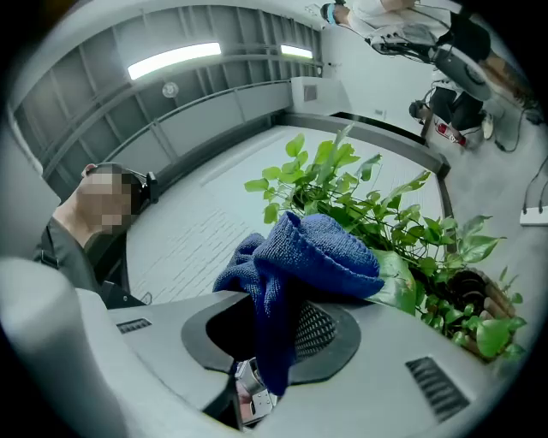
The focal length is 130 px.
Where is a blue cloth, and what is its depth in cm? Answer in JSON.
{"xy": [311, 250], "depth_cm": 7.4}
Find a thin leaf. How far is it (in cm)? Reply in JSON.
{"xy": [255, 185], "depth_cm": 69.5}
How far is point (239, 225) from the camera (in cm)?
111.2
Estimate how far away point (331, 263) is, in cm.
7.1
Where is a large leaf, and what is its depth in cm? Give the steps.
Location: (295, 145)
Opposite edges: (287, 154), (304, 137)
Apparent span = √((304 - 287)² + (154 - 137)²) = 24 px
True span ≈ 12.4 cm
Distance = focal length × true span / apparent span = 130 × 12.4 / 24 = 67.2 cm
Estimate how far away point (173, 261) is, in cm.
99.4
